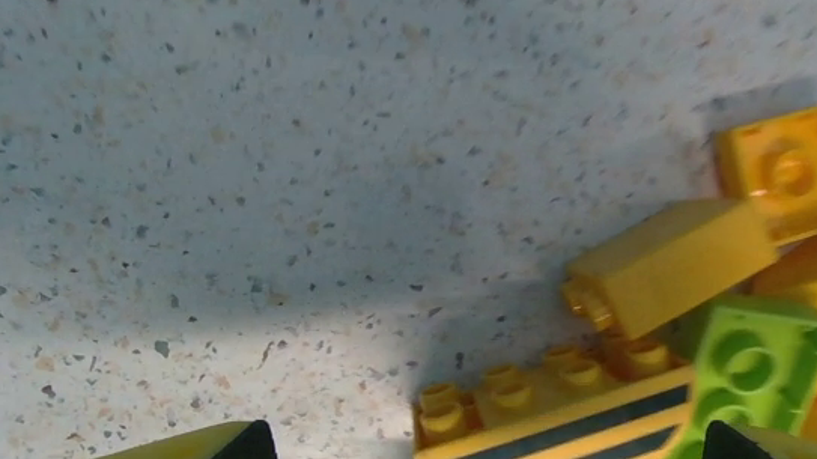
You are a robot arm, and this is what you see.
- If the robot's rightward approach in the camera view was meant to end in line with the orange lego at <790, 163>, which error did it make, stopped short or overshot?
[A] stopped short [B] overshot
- [A]
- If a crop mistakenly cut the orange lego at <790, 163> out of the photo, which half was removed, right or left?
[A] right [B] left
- [A]
